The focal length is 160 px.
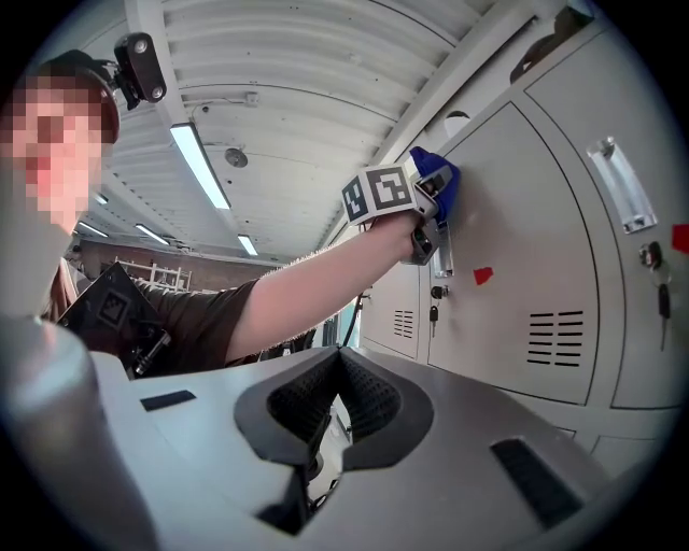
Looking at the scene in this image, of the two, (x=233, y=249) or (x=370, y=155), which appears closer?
(x=370, y=155)

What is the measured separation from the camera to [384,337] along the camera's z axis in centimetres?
42.3

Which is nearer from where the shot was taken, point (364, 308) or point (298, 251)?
point (364, 308)

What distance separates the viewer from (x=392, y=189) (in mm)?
187

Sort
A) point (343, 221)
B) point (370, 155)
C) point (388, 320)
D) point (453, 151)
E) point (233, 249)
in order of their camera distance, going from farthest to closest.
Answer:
point (233, 249) > point (343, 221) > point (370, 155) > point (388, 320) > point (453, 151)

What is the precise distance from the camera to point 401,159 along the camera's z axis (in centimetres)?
114.6

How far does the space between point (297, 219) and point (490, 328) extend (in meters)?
2.809

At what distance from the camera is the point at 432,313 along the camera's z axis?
0.816 feet

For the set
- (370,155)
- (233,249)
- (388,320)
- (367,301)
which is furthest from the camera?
(233,249)

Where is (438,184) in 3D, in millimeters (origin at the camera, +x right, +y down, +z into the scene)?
(147, -132, 211)

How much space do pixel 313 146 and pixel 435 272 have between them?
1.616 metres

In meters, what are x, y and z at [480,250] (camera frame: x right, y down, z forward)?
(0.213, -0.032, 0.207)

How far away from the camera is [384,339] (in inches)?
16.60

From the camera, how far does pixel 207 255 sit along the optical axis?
3.811m

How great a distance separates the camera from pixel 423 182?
0.206 m

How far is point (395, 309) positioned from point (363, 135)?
1.501 meters

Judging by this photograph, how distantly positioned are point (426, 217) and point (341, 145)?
1.548 metres

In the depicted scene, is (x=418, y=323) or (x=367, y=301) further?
(x=367, y=301)

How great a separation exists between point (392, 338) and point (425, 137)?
51.12 inches

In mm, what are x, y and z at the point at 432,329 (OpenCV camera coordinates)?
(172, 113, 279)

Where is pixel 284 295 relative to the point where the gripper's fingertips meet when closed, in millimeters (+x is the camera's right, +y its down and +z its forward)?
(-69, -21, 99)

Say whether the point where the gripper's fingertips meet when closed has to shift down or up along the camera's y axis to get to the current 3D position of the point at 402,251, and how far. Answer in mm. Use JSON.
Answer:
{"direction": "up", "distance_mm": 82}

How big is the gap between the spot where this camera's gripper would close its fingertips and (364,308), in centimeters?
46.8

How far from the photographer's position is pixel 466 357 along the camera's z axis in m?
0.200

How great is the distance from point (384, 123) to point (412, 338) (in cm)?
154.2

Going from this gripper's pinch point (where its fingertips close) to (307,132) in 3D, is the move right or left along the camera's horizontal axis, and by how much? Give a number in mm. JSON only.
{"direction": "left", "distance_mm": 301}

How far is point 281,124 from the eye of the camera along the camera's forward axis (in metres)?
1.047
